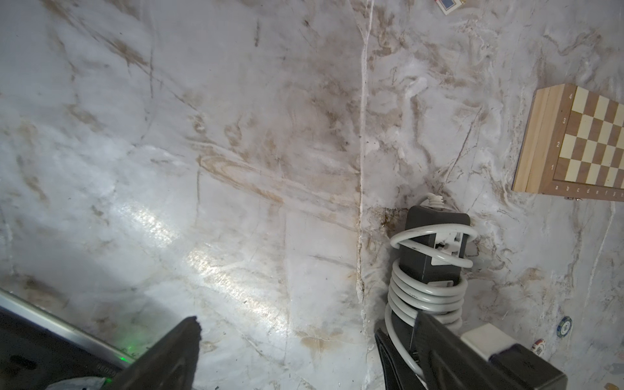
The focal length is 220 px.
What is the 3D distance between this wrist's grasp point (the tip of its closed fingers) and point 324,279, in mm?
142

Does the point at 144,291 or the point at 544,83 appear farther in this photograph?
the point at 544,83

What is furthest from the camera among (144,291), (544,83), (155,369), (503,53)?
(544,83)

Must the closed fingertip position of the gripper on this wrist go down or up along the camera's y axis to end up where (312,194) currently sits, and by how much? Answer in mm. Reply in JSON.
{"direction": "up", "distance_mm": 57}

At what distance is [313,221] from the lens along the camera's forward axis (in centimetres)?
21.8

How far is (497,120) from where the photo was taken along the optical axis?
27.1cm

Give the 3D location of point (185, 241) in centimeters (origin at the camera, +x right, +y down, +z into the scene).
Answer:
(-10.4, 3.1, 18.5)

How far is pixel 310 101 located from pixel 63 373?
0.291 m

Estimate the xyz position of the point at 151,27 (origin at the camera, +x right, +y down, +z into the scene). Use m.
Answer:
(-0.110, -0.115, 0.153)

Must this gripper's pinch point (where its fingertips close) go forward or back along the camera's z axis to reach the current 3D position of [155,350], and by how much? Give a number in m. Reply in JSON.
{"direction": "back", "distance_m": 0.021}

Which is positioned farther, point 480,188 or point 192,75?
point 480,188

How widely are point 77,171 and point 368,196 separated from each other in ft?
0.790

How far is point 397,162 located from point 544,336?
1.533ft

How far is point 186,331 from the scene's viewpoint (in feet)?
0.277

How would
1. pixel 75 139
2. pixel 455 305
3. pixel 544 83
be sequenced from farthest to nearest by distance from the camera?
pixel 544 83, pixel 455 305, pixel 75 139

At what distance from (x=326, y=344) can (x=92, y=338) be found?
215mm

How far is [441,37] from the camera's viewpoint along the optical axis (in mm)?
226

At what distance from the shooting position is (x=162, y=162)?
0.557ft

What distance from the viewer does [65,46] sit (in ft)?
0.466

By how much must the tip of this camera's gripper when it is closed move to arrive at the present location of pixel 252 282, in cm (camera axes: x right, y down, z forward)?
(-5.4, 2.1, 11.4)

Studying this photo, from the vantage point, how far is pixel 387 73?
0.214m

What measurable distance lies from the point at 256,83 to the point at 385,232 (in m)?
0.193

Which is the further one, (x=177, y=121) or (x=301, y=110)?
(x=301, y=110)

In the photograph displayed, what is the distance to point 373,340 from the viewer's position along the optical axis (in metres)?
0.272

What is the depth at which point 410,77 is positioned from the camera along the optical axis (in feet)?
0.731

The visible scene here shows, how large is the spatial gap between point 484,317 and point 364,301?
22.5 centimetres

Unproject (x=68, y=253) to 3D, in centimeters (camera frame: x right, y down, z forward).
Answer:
(-17.8, 3.5, 16.2)
